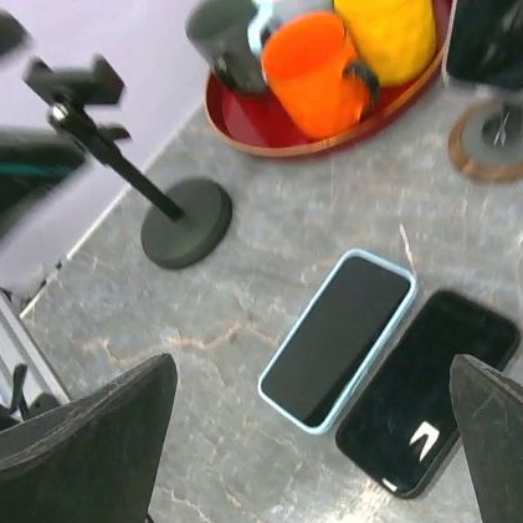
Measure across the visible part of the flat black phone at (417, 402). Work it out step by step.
Real size ~ 15.1 cm
Endpoints: (370, 477), (481, 305)
Size in pixels = sqrt((481 - 370)**2 + (477 - 305)**2) = 205 px
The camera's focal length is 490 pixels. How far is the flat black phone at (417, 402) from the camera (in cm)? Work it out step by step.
Distance = focal length * real size / size in pixels = 490 * 15.1 / 205 = 36.1 cm
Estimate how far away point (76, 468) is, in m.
0.090
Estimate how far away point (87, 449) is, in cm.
9.4
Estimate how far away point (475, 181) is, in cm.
41.9
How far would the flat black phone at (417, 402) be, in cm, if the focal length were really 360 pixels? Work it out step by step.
Distance = focal length * real size / size in pixels = 360 * 15.1 / 205 = 26.5 cm
